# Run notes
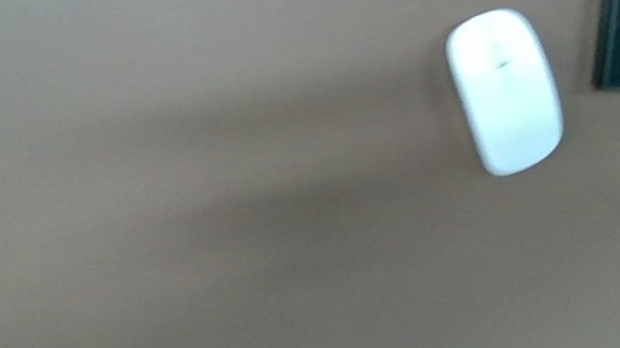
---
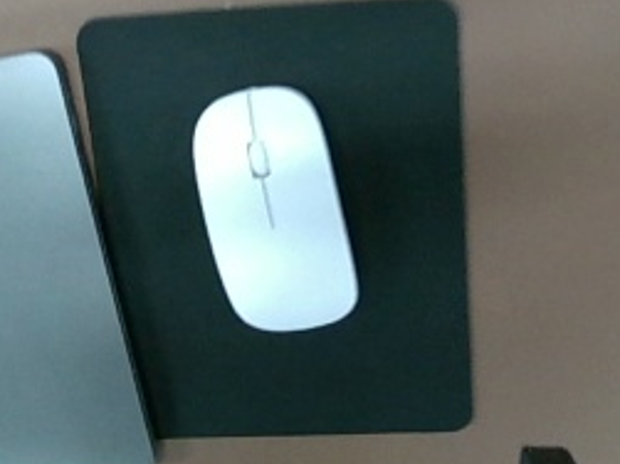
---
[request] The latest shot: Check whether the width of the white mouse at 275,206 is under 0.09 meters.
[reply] Yes.
